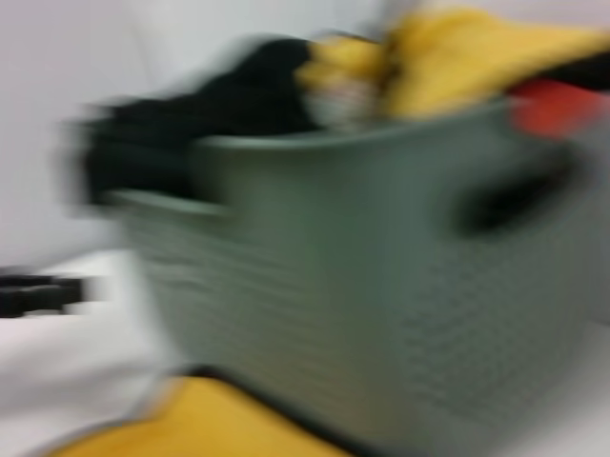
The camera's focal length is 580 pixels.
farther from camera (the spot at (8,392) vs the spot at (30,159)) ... the spot at (30,159)
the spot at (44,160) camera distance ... 0.801 m
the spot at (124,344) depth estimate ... 0.595 m
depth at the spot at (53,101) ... 0.792 m
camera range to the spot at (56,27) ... 0.771 m
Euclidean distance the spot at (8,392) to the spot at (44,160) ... 0.375 m
